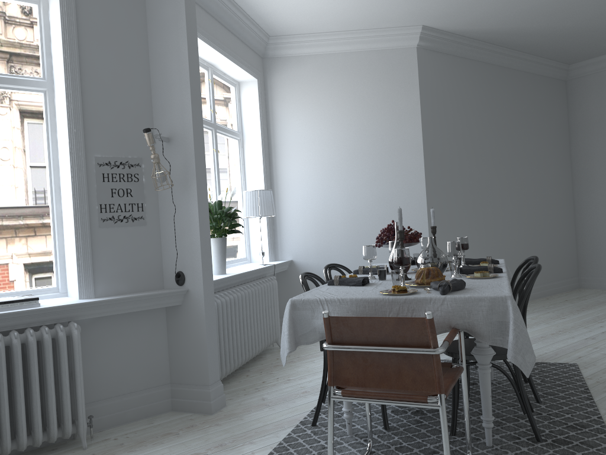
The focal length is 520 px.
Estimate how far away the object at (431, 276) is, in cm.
281.2
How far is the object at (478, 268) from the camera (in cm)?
326.3
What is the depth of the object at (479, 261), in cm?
383.5
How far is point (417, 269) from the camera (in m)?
3.576
